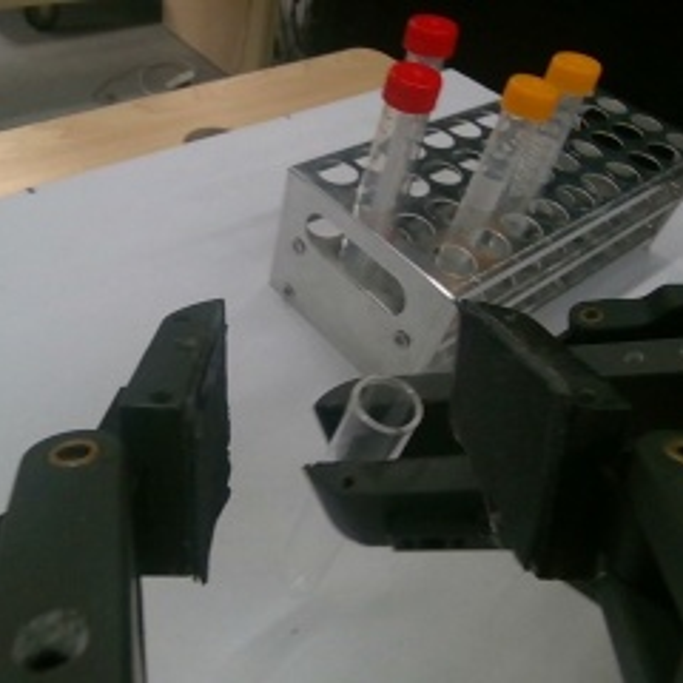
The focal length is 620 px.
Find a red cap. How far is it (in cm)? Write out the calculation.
Location: (414, 81)
Endpoints: (385, 88), (439, 88)
Size in pixels = 439 - 385 = 54 px
Physical size ~ 2.0 cm
Distance = focal length * physical size / size in pixels = 620 * 2.0 / 54 = 23.0 cm
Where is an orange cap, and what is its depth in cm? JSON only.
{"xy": [573, 69], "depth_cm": 26.6}
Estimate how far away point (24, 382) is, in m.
0.273
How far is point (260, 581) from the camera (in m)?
0.228
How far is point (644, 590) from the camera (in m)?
0.068
